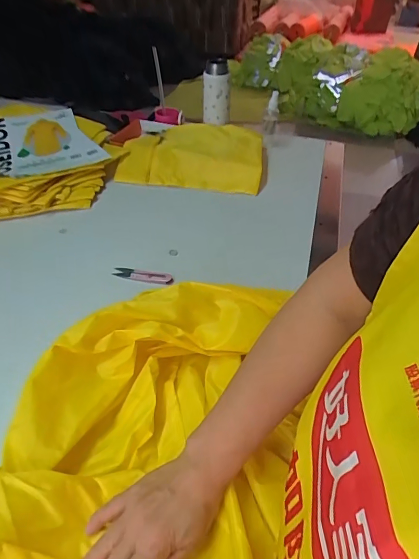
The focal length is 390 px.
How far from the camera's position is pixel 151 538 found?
1.077ft

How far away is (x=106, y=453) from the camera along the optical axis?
0.43m

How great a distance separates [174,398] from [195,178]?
54.1 centimetres

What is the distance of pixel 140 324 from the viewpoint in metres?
0.48

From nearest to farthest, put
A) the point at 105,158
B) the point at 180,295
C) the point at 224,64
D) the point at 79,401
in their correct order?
the point at 79,401 < the point at 180,295 < the point at 105,158 < the point at 224,64

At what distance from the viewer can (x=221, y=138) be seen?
3.195 feet

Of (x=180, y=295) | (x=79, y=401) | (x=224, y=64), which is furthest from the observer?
(x=224, y=64)

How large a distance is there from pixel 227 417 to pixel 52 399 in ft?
0.66

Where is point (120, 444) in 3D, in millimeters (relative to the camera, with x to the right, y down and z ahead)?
(-100, 184, 435)

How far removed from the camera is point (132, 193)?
0.85m

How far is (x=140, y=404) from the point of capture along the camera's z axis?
1.485ft

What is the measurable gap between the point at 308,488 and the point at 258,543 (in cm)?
14.2

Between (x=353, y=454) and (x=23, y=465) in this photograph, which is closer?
(x=353, y=454)

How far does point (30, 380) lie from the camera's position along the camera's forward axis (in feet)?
1.41

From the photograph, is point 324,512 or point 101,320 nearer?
point 324,512

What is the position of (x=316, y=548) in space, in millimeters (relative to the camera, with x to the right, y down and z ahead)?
(64, 160, 232)

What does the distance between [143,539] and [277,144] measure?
98.7 cm

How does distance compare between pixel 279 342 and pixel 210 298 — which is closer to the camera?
pixel 279 342

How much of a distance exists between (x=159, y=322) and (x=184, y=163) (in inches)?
20.50

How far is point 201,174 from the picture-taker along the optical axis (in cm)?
86.3

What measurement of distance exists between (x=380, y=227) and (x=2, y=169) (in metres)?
0.81

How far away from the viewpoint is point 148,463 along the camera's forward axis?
16.57 inches

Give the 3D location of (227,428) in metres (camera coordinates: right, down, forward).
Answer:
(0.017, 0.140, 0.366)
